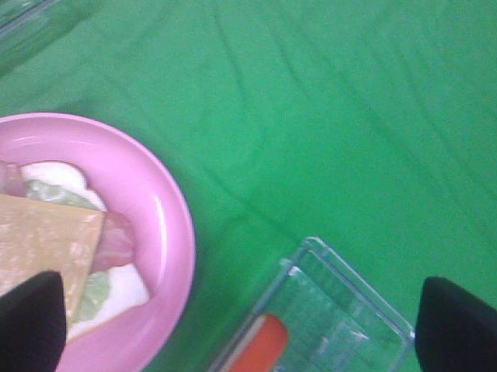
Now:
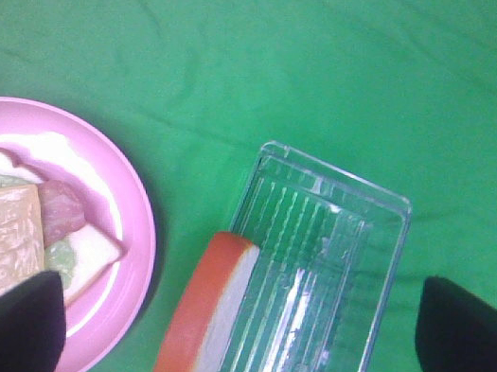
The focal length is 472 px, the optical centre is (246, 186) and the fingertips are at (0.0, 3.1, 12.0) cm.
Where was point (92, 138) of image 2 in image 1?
[165, 185]
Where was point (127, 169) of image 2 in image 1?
[184, 222]
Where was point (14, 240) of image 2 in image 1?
[63, 259]
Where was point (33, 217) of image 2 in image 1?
[89, 242]
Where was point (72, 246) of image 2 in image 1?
[110, 280]
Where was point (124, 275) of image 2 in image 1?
[145, 320]
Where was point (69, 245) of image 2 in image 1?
[108, 278]
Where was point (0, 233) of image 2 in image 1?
[53, 247]
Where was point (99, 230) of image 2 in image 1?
[138, 271]
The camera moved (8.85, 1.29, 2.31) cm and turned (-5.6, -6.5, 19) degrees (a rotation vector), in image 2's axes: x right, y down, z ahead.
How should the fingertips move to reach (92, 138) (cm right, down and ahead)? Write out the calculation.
Same point in image 1: (165, 185)
Lens distortion: small
With the camera's turn undone = (165, 185) rotated by (5.6, 6.5, -19) degrees = (215, 157)
Shift in x = 215 - 92 = 123 px
Pixels from centre = 215 - 246 = -31 px
Depth = (focal length * move right - pixels from centre * move ahead) / shift = (472 * 8.85 - (-31) * 2.31) / 123 = (4177.2 - (-71.61)) / 123 = 4248.81 / 123 = 34.5 cm
Right of the camera = (x - centre x) * depth / focal length = (92 - 246) * 34.5 / 472 = -11.3 cm
Down from the camera = (y - centre y) * depth / focal length = (138 - 186) * 34.5 / 472 = -3.5 cm
Offset = (right, down, depth) - fingertips = (-11.3, -3.5, 34.5) - (0.0, 3.1, 12.0) = (-11.3, -6.6, 22.5) cm
Between the fingers? no
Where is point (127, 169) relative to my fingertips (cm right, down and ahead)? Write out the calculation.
Same point in image 1: (184, 222)
Lens distortion: small
With the camera's turn undone = (184, 222) rotated by (5.6, 6.5, -19) degrees = (244, 186)
Shift in x = 244 - 127 = 117 px
Pixels from centre = 244 - 246 = -2 px
Depth = (focal length * move right - pixels from centre * move ahead) / shift = (472 * 8.85 - (-2) * 2.31) / 117 = (4177.2 - (-4.62)) / 117 = 4181.82 / 117 = 35.7 cm
Right of the camera = (x - centre x) * depth / focal length = (127 - 246) * 35.7 / 472 = -9.0 cm
Down from the camera = (y - centre y) * depth / focal length = (169 - 186) * 35.7 / 472 = -1.3 cm
Offset = (right, down, depth) - fingertips = (-9.0, -1.3, 35.7) - (0.0, 3.1, 12.0) = (-9.0, -4.4, 23.7) cm
Between the fingers? no
